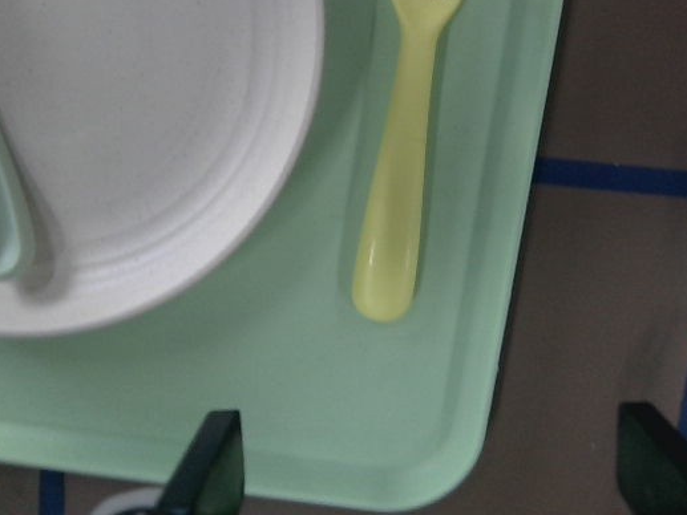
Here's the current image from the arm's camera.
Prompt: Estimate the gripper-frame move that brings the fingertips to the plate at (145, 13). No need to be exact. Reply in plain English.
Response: Measured from the fingertips in the gripper's frame, the plate at (145, 13) lies 9 cm to the left, 11 cm up and 6 cm forward.

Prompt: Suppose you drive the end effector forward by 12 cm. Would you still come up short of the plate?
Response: No

